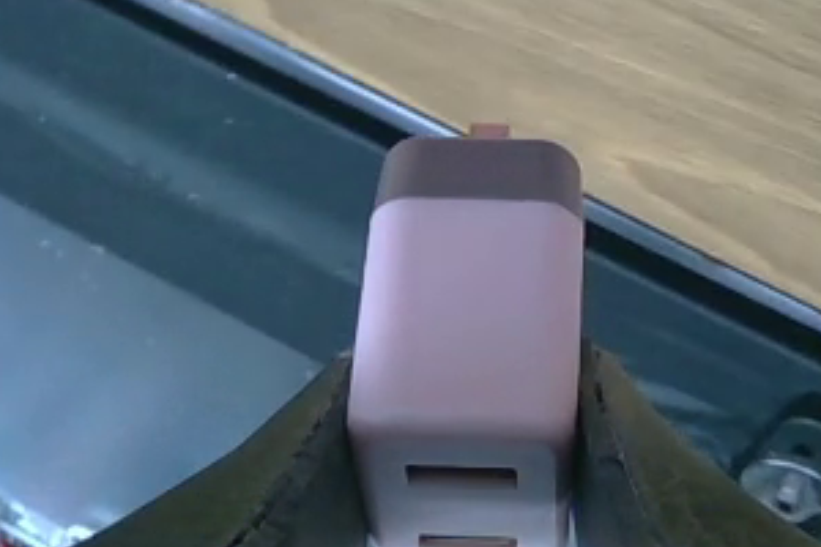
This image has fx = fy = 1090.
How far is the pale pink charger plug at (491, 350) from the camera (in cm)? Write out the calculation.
Actual size ≈ 2.5 cm
Opposite edges: (357, 343), (579, 355)
Size in pixels = √((579 − 357)² + (355 − 343)²) = 222 px
Distance from the camera = focal length × actual size ÷ size in pixels = 1090 × 2.5 ÷ 222 = 12.3 cm
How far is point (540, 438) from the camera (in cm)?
11.8
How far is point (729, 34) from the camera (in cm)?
23.0
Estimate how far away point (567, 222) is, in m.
0.13
